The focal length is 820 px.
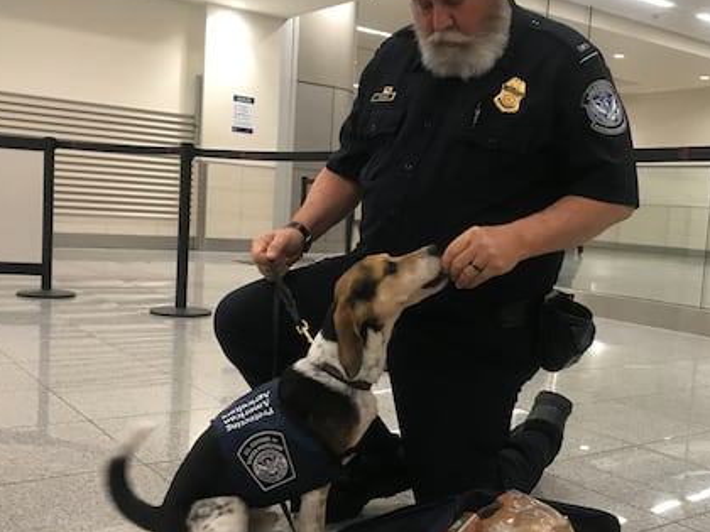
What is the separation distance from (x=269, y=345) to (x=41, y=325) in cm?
323

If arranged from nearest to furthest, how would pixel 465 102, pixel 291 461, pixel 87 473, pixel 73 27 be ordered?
pixel 291 461 < pixel 465 102 < pixel 87 473 < pixel 73 27

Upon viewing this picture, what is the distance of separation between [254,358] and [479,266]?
765mm

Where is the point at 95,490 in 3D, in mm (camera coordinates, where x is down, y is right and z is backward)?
(630, -726, -2306)

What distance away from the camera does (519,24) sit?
6.67 ft

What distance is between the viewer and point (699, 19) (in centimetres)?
1231

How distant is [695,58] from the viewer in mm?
15061

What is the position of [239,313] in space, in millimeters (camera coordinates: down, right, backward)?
(125, -302, -2162)

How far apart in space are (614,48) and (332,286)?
13455 millimetres

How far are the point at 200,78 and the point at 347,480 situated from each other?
397 inches

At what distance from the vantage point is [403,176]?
2.04m

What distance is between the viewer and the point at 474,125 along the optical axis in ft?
6.49

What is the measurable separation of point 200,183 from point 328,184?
646cm

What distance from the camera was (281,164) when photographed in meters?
8.83

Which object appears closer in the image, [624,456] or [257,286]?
[257,286]

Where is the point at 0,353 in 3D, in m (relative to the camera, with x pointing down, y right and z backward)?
(0.43, -1.72, -4.06)

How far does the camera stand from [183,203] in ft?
19.0

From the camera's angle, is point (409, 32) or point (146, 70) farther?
point (146, 70)

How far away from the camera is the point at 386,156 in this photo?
2.11m

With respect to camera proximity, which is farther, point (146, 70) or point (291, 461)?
point (146, 70)

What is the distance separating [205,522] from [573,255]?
20.1 feet

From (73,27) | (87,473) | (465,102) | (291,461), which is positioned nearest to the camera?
(291,461)

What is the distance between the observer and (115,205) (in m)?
11.2
